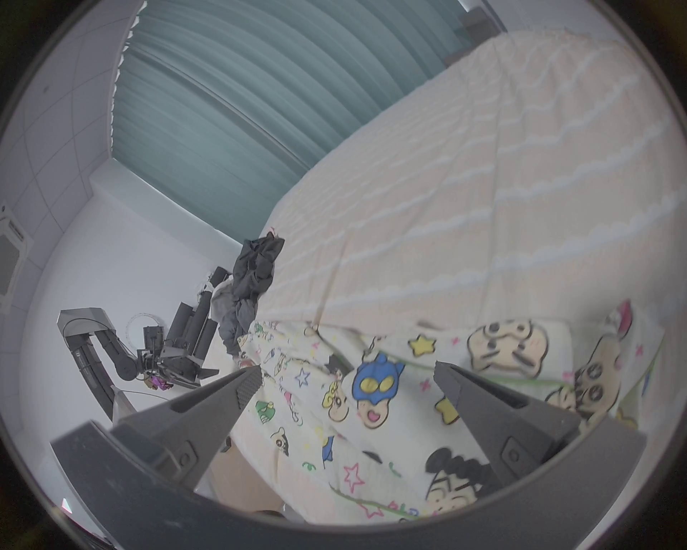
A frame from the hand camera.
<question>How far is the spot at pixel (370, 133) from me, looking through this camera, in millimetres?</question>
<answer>692</answer>
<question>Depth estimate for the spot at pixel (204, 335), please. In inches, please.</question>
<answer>71.3</answer>
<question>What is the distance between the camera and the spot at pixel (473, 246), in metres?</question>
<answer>0.165</answer>
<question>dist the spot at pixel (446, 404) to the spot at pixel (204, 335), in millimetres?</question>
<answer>2485</answer>
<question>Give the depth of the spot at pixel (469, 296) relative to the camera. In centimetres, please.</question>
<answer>14.8</answer>
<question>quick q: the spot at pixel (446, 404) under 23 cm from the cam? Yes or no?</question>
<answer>yes</answer>
